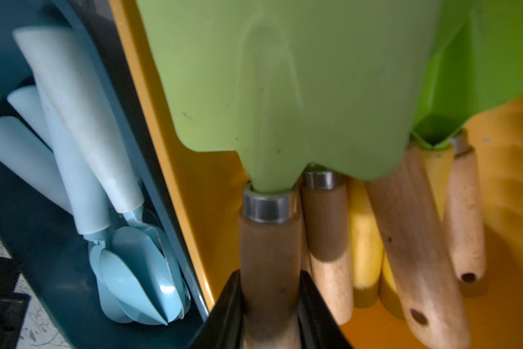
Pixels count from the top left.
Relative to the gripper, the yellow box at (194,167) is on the left.
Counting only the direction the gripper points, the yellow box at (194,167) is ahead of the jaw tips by 2 cm.
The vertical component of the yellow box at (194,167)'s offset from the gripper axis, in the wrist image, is 5 cm up.
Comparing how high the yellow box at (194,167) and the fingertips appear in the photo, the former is higher.
